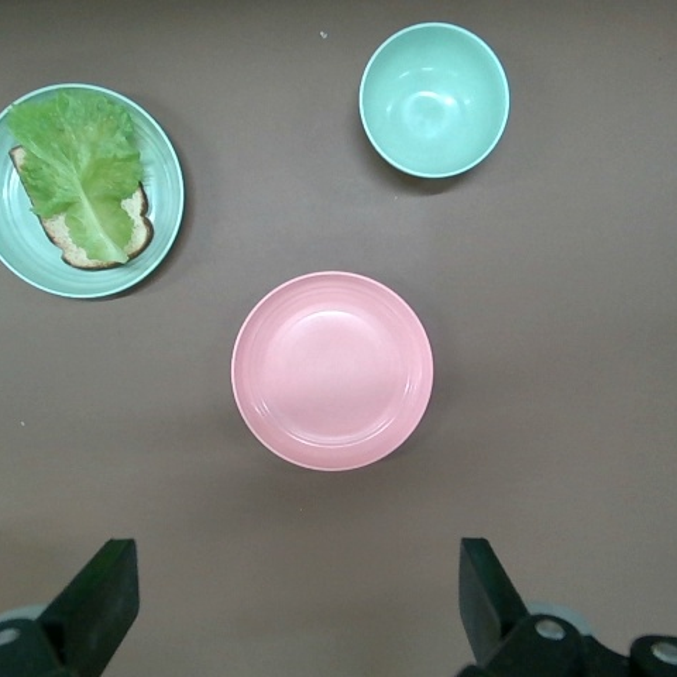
(1) If x were measured rightward from the left edge, which of the light blue plate at (11, 229) and the image centre would have the higher x, the object or the centre?
Solution: the centre
(2) Suppose a fan blew on the light blue plate at (11, 229) from the side that faces away from the centre of the picture. Which way would it get pushed, right or left?
Solution: right
